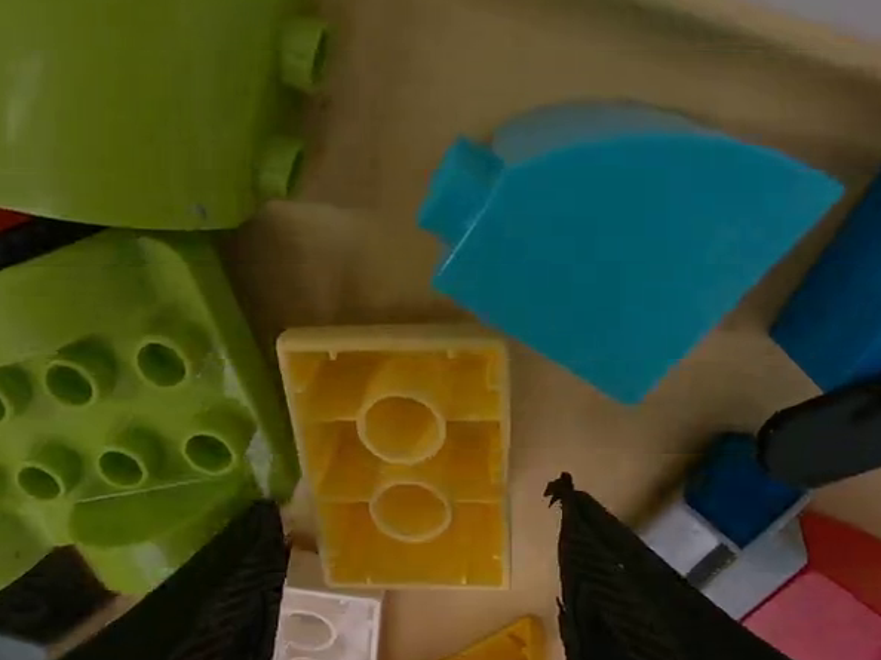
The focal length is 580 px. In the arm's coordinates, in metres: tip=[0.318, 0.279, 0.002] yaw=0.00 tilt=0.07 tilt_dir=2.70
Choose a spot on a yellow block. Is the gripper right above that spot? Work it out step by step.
Yellow block: at (487, 507)
Where the gripper would land: (422, 527)
Gap right in the picture ≈ 0.011 m
Gap up in the picture ≈ 0.003 m
Picture right, in the arm's axes = (cos(yaw), sin(yaw)) = (cos(0.00), sin(0.00)) = (1.000, 0.000)
Picture up, in the arm's axes = (-sin(yaw), cos(yaw)) = (0.000, 1.000)
Move = gap right × picture right + gap up × picture up = 0.011 × (1.000, 0.000) + 0.003 × (0.000, 1.000) = (0.011, 0.003) m
New position = tip + move = (0.318, 0.279) + (0.011, 0.003) = (0.329, 0.282) m
Length of the move = √(0.011² + 0.003²) = 0.011 m
Lined up (within 0.02 m)? 0.011 < 0.02, so yes
